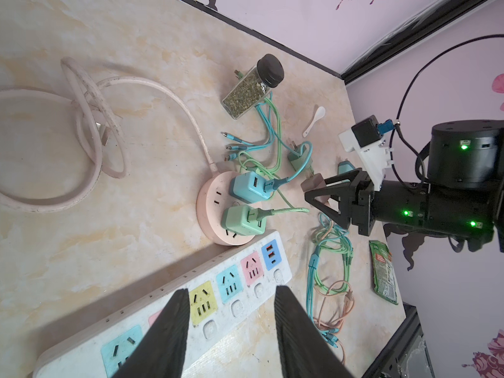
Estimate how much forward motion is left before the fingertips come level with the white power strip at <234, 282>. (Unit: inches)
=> 5 inches forward.
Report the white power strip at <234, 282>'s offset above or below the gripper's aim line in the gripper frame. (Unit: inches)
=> 6 inches down.
